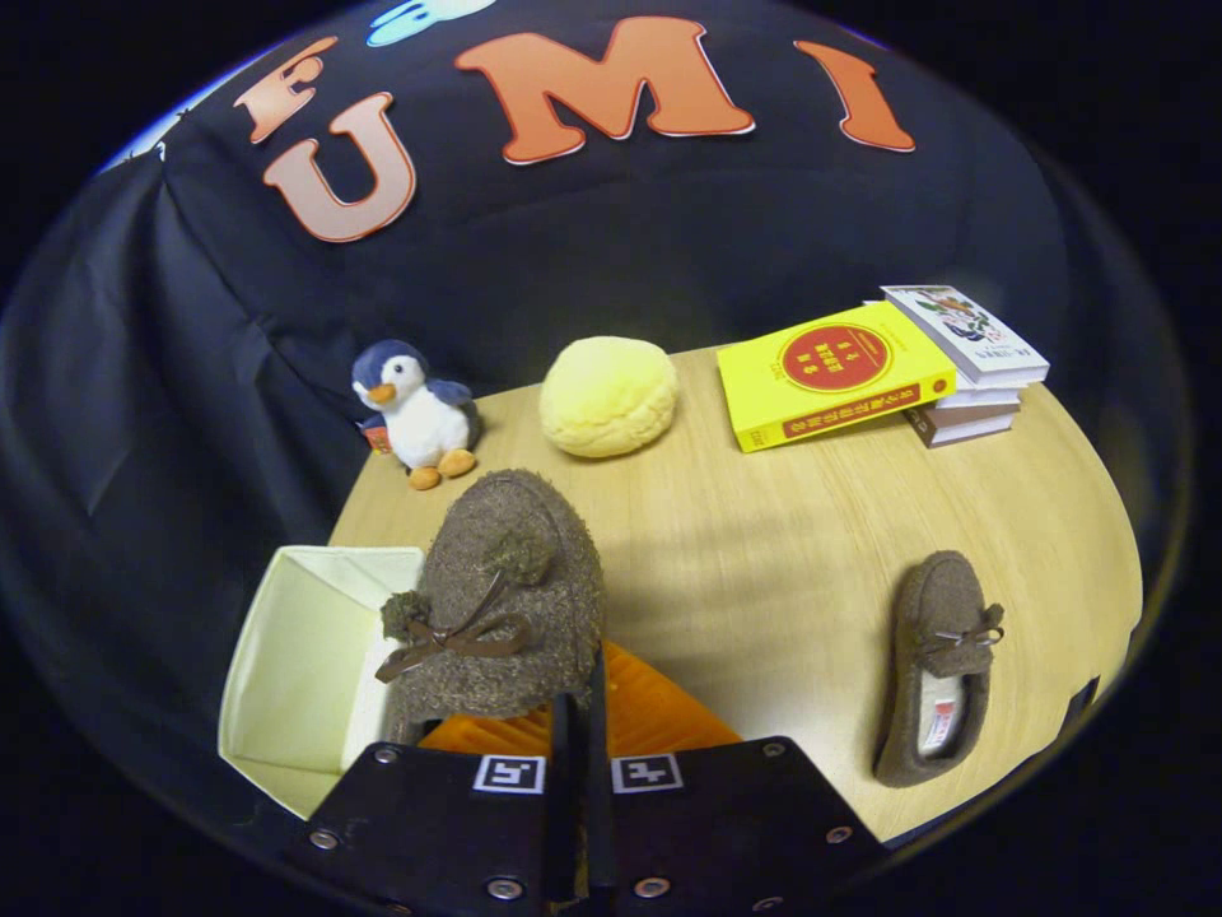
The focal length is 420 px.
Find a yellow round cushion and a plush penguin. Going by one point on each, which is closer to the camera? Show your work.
Yellow round cushion: pixel (607, 396), depth ≈ 43.3 cm
Plush penguin: pixel (415, 413), depth ≈ 52.2 cm
Compare the depths: 43.3 < 52.2
Answer: yellow round cushion
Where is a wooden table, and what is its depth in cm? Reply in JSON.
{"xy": [774, 535], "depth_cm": 36.7}
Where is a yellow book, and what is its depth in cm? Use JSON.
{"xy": [835, 373], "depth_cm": 39.1}
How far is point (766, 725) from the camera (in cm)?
24.7
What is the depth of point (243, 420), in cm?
71.5
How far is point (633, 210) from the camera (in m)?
0.478
